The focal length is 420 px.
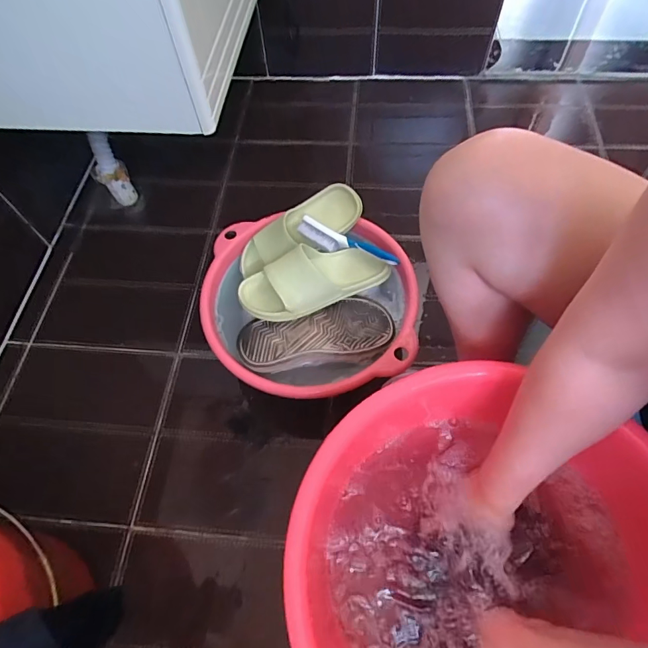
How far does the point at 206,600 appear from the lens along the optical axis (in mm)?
899

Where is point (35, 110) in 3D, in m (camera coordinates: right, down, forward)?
(-0.385, -0.285, 0.565)

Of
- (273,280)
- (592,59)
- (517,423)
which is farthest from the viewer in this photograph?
(592,59)

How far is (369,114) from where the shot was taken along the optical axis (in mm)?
1106

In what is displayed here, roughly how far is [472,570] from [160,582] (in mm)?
688

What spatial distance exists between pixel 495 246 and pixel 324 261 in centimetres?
37.1

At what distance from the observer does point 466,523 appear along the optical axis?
0.479 m

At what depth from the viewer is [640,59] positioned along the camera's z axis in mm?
1148

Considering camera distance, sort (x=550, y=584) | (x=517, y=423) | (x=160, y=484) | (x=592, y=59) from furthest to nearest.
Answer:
1. (x=160, y=484)
2. (x=592, y=59)
3. (x=550, y=584)
4. (x=517, y=423)

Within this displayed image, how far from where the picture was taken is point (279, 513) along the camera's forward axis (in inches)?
68.60

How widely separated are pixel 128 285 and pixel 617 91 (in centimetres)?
133.3

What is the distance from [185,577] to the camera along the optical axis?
2.923ft

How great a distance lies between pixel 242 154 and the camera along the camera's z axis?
1038mm

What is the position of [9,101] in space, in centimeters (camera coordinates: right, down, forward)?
(-41.2, -29.3, 55.5)

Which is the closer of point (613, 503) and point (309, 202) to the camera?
point (613, 503)

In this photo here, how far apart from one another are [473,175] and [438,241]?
69mm

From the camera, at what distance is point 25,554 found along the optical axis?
1.683ft

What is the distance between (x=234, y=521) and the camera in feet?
5.537

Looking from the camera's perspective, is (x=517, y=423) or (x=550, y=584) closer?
(x=517, y=423)

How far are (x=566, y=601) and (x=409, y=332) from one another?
1.202 ft

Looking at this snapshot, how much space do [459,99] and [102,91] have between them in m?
0.979

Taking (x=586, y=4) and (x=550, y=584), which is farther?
(x=586, y=4)

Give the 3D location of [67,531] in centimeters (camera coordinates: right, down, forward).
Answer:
(-39.7, 32.0, 66.0)
